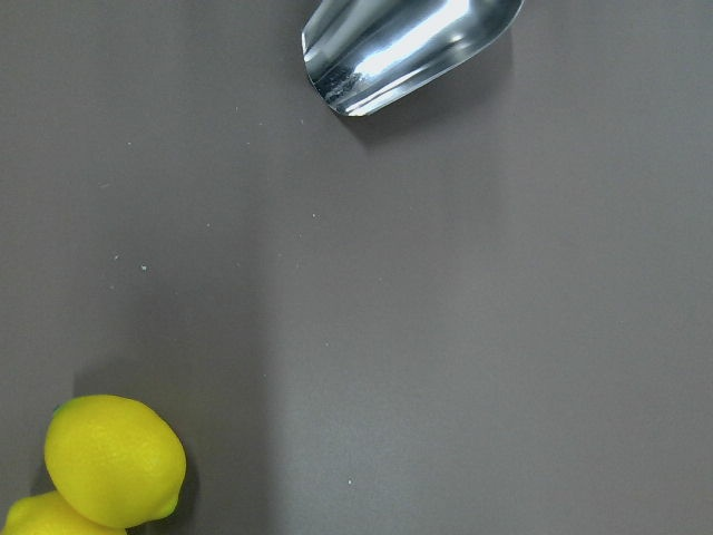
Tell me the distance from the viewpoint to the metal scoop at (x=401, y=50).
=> around 32 centimetres
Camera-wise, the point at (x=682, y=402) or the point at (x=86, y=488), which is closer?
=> the point at (x=86, y=488)
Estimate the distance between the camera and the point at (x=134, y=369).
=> around 35 centimetres
